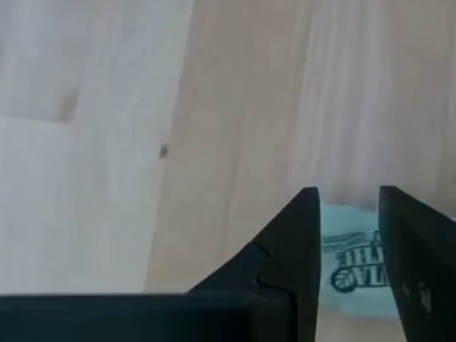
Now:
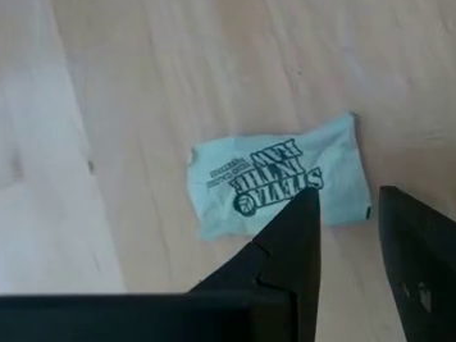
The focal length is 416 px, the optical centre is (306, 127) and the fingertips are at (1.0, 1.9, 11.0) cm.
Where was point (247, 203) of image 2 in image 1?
[346, 278]
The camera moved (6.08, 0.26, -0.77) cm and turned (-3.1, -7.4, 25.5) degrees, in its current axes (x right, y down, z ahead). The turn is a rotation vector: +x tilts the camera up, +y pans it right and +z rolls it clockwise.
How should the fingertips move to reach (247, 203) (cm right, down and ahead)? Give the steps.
In image 1: (346, 278)
Lens distortion: small
With the camera's turn undone = (346, 278) rotated by (3.1, 7.4, -25.5) degrees = (456, 214)
Parallax in x = 456 - 247 = 209 px
Pixels from centre = 456 - 306 = 150 px
Depth = (focal length * move right - pixels from centre * move ahead) / parallax = (416 * 6.08 - 150 * (-0.77)) / 209 = (2529.28 - (-115.5)) / 209 = 2644.78 / 209 = 12.7 cm
Right of the camera = (x - centre x) * depth / focal length = (247 - 306) * 12.7 / 416 = -1.8 cm
Down from the camera = (y - centre y) * depth / focal length = (203 - 127) * 12.7 / 416 = 2.3 cm
From the fingertips = (right, down, depth) - fingertips = (-1.8, 2.3, 12.7) - (1.0, 1.9, 11.0) = (-2.8, 0.4, 1.7) cm
Would the fingertips close on that exact spot? maybe
